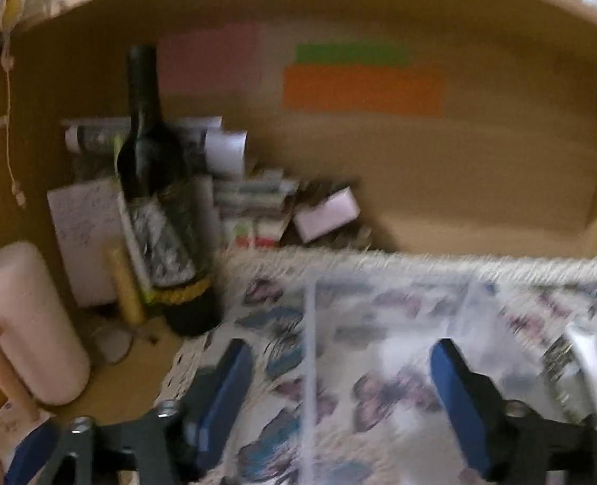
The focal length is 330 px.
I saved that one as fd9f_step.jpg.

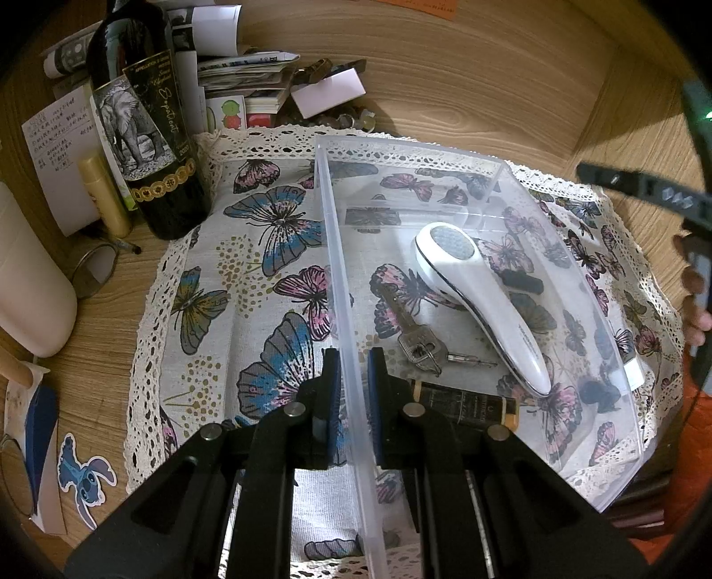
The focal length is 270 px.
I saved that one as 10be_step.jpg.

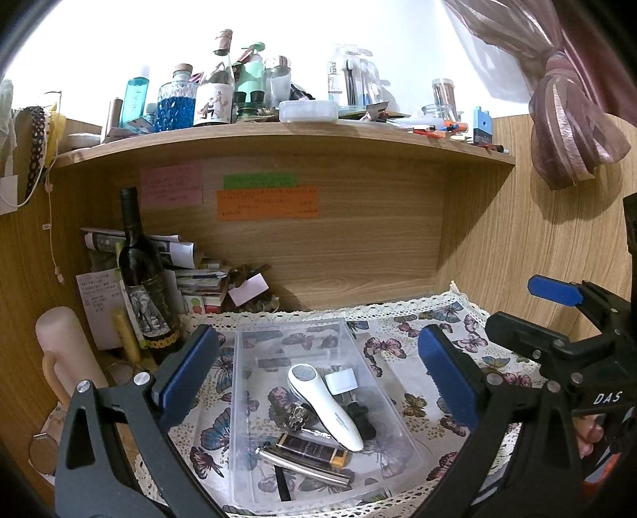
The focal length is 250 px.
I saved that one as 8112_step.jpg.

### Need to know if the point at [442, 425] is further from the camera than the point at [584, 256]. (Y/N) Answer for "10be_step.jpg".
N

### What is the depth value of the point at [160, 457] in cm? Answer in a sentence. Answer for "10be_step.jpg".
From the lens, the point at [160, 457] is about 10.7 centimetres away.

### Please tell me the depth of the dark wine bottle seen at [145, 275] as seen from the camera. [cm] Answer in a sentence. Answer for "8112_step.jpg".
Measured from the camera, the dark wine bottle seen at [145, 275] is 28.2 centimetres away.

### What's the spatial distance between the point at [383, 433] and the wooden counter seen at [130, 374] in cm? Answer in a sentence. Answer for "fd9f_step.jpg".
The point at [383, 433] and the wooden counter seen at [130, 374] are 25.2 centimetres apart.

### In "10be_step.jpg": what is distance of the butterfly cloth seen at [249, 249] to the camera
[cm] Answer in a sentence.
The camera is separated from the butterfly cloth seen at [249, 249] by 20.1 centimetres.

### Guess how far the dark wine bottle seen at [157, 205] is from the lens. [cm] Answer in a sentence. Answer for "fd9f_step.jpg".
Seen from the camera, the dark wine bottle seen at [157, 205] lies at a depth of 26.1 centimetres.

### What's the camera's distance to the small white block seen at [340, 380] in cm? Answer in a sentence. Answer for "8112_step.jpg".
The small white block seen at [340, 380] appears at a camera distance of 28.6 centimetres.

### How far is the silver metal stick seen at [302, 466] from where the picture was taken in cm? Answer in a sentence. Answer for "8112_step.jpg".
The silver metal stick seen at [302, 466] appears at a camera distance of 18.3 centimetres.

